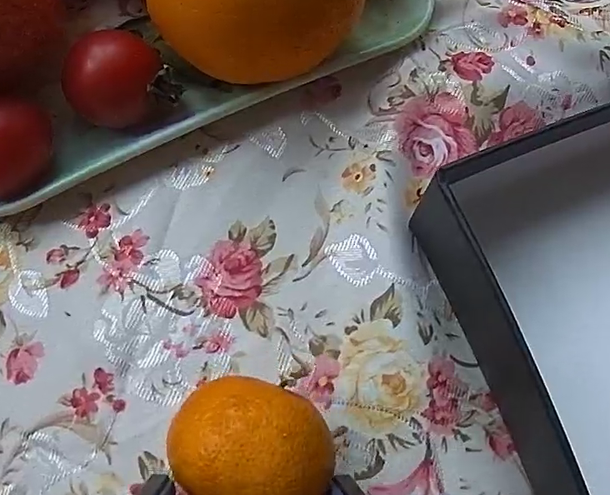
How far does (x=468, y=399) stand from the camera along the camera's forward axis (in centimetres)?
17.6

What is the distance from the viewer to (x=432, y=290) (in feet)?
0.608

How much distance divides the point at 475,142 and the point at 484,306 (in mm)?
66

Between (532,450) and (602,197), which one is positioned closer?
(532,450)

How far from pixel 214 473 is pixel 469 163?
0.099m

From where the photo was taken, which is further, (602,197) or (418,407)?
(602,197)

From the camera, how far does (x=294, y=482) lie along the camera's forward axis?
0.130m

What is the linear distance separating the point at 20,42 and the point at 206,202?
7.8cm

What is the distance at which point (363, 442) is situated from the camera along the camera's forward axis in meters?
0.172

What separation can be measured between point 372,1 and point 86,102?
0.111 meters

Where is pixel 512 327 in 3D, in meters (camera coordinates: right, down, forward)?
(0.050, 0.018, 0.142)

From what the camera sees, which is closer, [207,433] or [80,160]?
[207,433]

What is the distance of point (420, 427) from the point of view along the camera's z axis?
0.172 m

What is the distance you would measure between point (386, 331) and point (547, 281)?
0.056m

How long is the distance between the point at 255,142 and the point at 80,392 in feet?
0.317

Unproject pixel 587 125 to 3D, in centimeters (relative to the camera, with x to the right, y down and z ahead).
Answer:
(8.3, -3.8, 16.8)

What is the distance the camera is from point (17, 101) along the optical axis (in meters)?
0.177

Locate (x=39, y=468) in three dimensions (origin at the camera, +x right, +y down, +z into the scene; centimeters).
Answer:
(-7.9, 6.5, 16.5)

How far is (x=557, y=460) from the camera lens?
14.0 centimetres

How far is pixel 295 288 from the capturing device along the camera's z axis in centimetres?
18.7

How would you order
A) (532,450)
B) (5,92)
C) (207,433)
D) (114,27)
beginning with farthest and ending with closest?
(114,27), (5,92), (532,450), (207,433)

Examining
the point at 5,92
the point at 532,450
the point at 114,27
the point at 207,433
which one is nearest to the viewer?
the point at 207,433

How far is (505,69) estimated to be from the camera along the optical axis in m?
0.201
